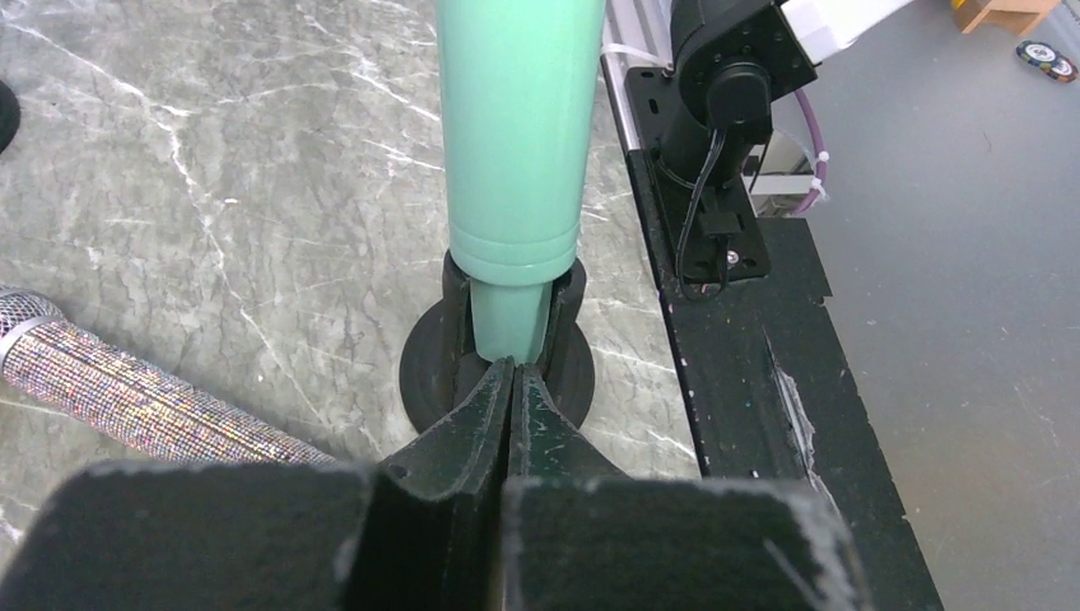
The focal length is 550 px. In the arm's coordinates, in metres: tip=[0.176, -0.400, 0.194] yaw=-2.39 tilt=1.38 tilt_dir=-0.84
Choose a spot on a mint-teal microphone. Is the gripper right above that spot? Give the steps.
Mint-teal microphone: at (520, 127)
Going straight down, the gripper lands at: (497, 490)
Offset right in the image: about -0.003 m
Offset up in the image: about 0.032 m
Image right, in the arm's axes = (cos(yaw), sin(yaw)) = (cos(-2.39), sin(-2.39)) = (-0.731, -0.683)
Image up, in the arm's axes = (-sin(yaw), cos(yaw)) = (0.683, -0.731)
Move = offset right * image right + offset up * image up = -0.003 * (-0.731, -0.683) + 0.032 * (0.683, -0.731) = (0.024, -0.021) m
New position = tip + move = (0.176, -0.400) + (0.024, -0.021) = (0.200, -0.421) m
Length of the move = sqrt(0.024^2 + (-0.021)^2) = 0.032 m
Lined up (within 0.02 m)? 0.032 >= 0.02, so no
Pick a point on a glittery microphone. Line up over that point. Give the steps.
Glittery microphone: at (127, 395)
Going straight down, the gripper lands at: (497, 490)
Offset right in the image: about -0.181 m
Offset up in the image: about 0.031 m
Image right, in the arm's axes = (cos(yaw), sin(yaw)) = (cos(-2.39), sin(-2.39)) = (-0.731, -0.683)
Image up, in the arm's axes = (-sin(yaw), cos(yaw)) = (0.683, -0.731)
Move = offset right * image right + offset up * image up = -0.181 * (-0.731, -0.683) + 0.031 * (0.683, -0.731) = (0.153, 0.101) m
New position = tip + move = (0.176, -0.400) + (0.153, 0.101) = (0.329, -0.299) m
Length of the move = sqrt(0.153^2 + 0.101^2) = 0.183 m
Lined up already (within 0.02 m)? 0.183 >= 0.02, so no
